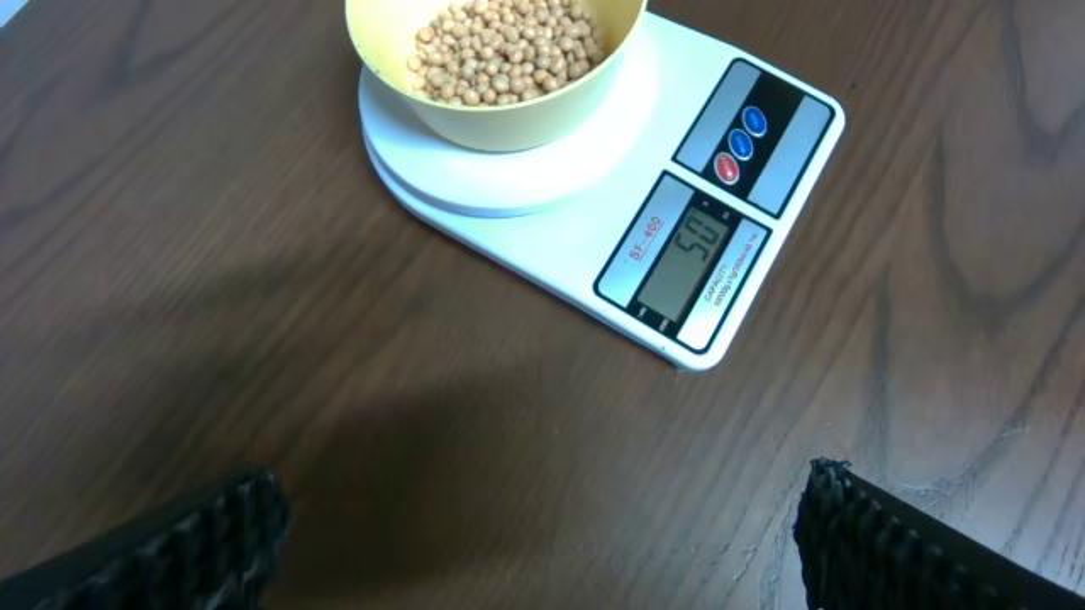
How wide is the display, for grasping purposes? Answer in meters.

0.020m

